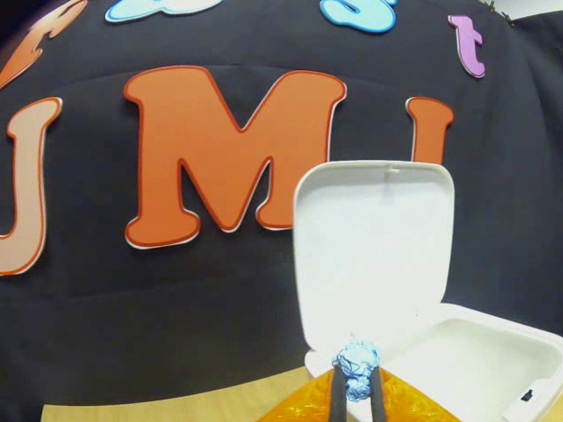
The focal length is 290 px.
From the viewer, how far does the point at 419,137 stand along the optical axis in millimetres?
508

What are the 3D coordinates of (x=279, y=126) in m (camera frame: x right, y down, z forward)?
(-0.008, -0.148, 0.429)

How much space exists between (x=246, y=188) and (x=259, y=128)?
0.10 metres

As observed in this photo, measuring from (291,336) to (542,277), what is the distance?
0.72 m

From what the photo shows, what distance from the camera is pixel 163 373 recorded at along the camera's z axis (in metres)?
0.41

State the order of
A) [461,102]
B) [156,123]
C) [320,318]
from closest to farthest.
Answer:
1. [320,318]
2. [156,123]
3. [461,102]

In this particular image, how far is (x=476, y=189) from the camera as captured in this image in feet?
1.91

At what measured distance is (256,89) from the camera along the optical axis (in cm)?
40.8

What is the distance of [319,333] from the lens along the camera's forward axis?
0.730 feet

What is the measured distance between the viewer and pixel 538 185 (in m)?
0.56

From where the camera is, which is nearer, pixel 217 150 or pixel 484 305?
pixel 217 150

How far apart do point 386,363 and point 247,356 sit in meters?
0.31

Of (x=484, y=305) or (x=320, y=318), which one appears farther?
(x=484, y=305)

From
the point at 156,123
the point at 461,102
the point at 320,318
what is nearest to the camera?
the point at 320,318

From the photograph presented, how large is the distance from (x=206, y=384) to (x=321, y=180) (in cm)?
49.5

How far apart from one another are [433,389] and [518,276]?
61.1 centimetres

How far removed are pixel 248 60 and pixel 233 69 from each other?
0.096 feet

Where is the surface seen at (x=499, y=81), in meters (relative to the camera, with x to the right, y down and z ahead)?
(0.598, -0.481, 0.593)

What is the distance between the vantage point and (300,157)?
0.45 metres

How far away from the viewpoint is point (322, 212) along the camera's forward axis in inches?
8.41

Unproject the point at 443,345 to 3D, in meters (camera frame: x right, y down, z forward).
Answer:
(0.185, 0.180, 0.265)

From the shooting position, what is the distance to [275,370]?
1.626ft

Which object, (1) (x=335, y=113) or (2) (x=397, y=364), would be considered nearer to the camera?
(2) (x=397, y=364)
